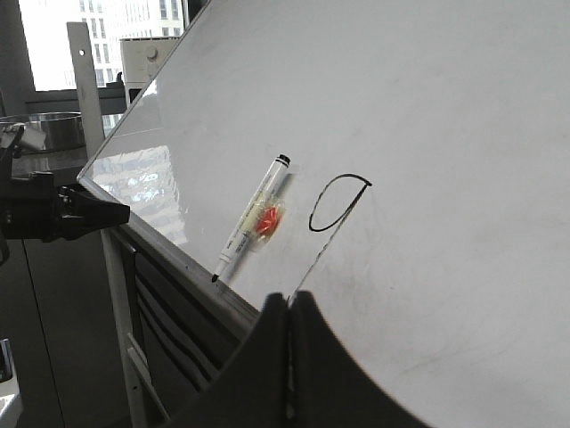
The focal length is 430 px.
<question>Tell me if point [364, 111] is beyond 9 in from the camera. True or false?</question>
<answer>true</answer>
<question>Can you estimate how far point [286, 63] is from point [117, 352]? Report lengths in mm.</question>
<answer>965 mm</answer>
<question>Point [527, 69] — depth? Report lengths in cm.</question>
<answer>32.9 cm</answer>
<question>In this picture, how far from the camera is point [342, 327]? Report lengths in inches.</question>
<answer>12.2 in</answer>
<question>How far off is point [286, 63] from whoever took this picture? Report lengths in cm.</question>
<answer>57.6 cm</answer>
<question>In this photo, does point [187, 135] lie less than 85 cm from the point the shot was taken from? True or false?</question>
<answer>true</answer>
